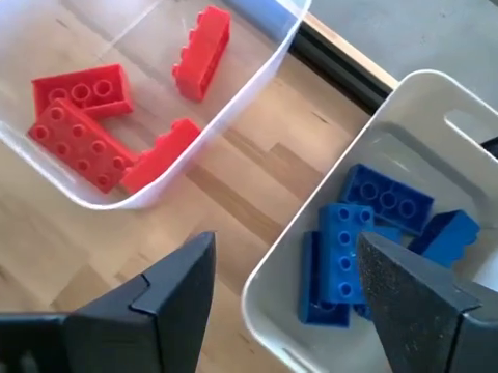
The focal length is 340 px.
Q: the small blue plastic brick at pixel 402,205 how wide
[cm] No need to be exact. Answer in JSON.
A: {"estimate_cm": 3}
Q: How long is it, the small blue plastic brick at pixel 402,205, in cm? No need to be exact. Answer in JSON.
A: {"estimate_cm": 7}
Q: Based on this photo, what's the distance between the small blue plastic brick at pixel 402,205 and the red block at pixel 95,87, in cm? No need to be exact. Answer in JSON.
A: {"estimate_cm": 24}
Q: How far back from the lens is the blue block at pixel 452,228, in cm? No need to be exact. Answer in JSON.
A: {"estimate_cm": 24}
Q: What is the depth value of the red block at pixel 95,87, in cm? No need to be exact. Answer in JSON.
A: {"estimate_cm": 25}
